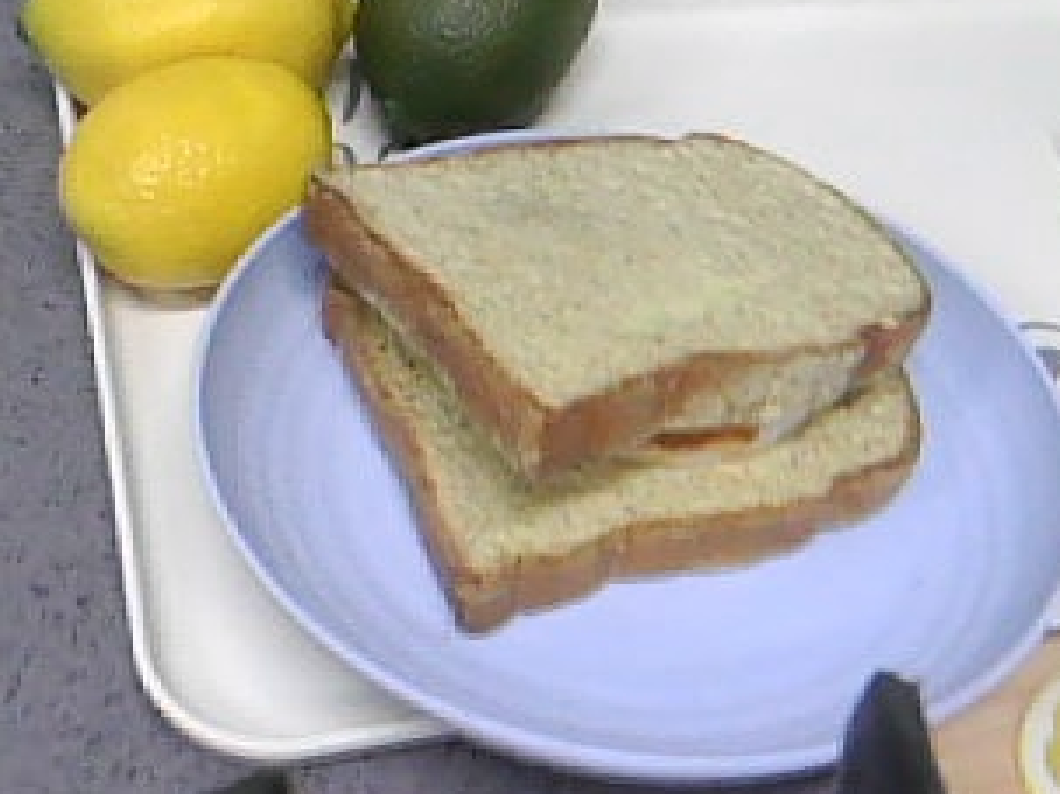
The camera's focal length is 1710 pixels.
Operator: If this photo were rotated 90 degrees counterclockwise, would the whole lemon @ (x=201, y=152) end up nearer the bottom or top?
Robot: bottom
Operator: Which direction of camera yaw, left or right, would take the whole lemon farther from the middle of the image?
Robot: right
